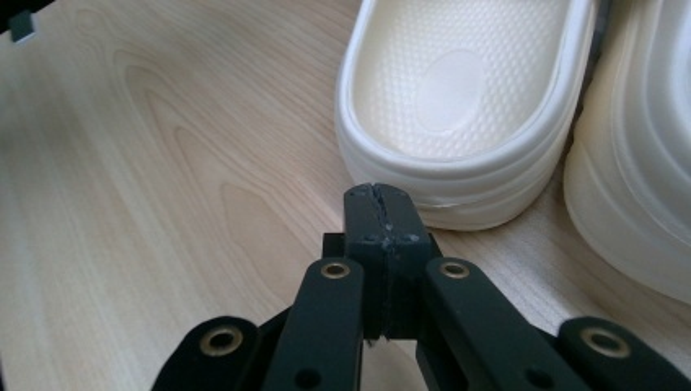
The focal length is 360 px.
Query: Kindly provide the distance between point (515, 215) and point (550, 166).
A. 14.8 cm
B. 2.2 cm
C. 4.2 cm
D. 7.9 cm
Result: B
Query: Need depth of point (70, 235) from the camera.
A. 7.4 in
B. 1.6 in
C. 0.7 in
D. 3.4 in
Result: A
